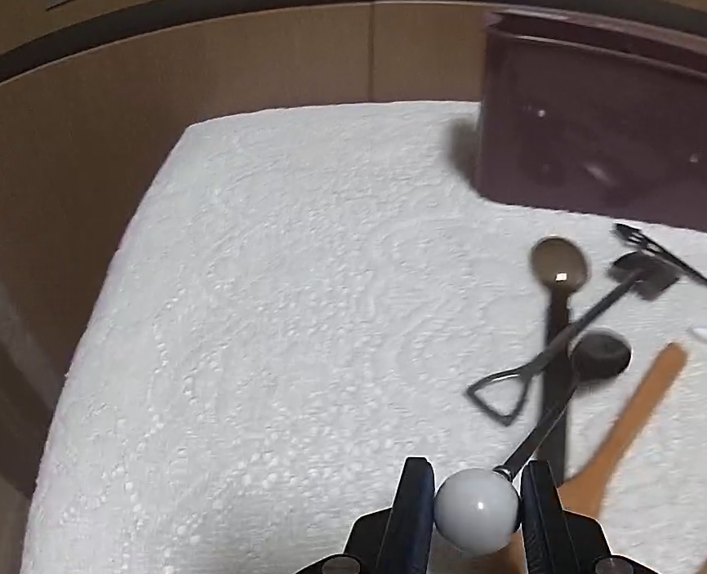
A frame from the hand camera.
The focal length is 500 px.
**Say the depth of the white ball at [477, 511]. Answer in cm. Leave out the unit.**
9.9

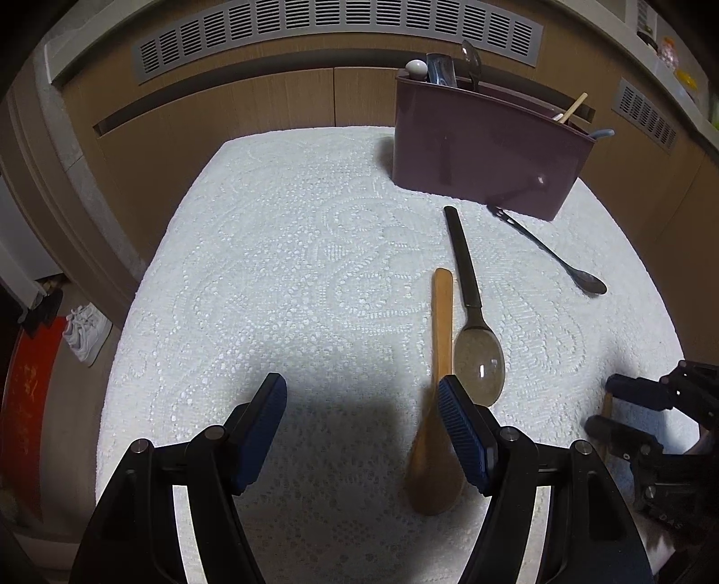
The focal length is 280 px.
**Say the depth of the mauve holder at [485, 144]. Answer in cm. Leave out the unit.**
18.4

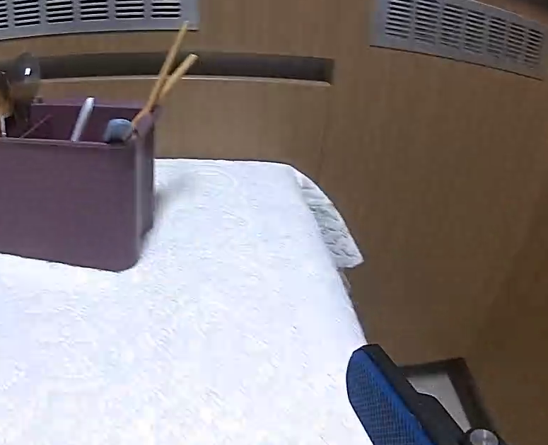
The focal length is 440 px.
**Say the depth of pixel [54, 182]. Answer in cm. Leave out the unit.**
26.7

